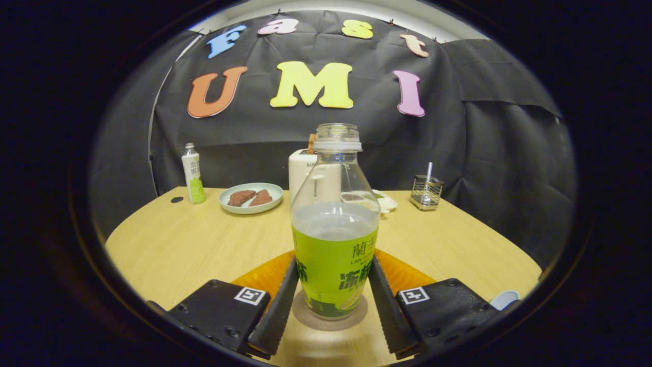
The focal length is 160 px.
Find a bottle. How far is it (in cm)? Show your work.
Pixel: (336, 207)
Edges: (291, 224), (378, 218)
Apparent size = √((378 − 291)² + (224 − 218)²) = 87 px
Physical size ≈ 5.6 cm
Depth = focal length × physical size / apparent size = 160 × 5.6 / 87 = 10.3 cm
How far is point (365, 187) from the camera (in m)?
0.10
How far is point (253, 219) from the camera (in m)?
0.34
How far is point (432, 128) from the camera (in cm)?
61.3
